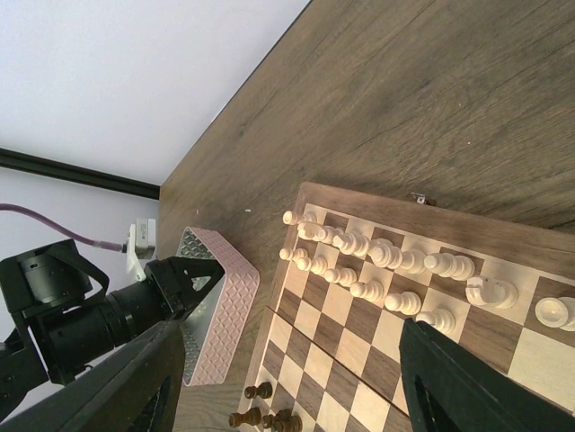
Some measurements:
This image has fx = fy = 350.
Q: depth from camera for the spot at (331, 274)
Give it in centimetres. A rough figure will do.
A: 32cm.
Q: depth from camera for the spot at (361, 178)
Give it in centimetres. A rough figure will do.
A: 35cm.
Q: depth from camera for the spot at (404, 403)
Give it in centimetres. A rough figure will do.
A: 24cm.
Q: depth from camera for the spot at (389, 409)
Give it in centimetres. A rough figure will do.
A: 25cm.
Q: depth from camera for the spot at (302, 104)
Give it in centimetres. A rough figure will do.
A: 46cm.
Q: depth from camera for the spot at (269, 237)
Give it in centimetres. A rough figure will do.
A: 46cm.
